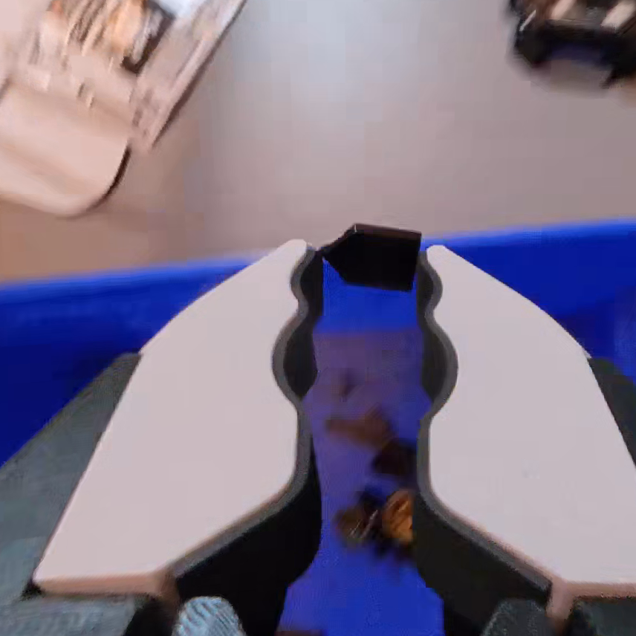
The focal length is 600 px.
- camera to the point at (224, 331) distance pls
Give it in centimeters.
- Around 10.0 centimetres.
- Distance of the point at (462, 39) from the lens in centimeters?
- Around 29.3 centimetres.
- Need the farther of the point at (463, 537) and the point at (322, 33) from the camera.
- The point at (322, 33).
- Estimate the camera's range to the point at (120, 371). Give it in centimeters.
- Around 9.3 centimetres.
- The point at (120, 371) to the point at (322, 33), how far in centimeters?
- Around 27.4 centimetres.
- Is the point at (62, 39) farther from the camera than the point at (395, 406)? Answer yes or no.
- Yes.
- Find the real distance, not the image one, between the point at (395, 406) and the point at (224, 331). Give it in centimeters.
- Around 19.6 centimetres.
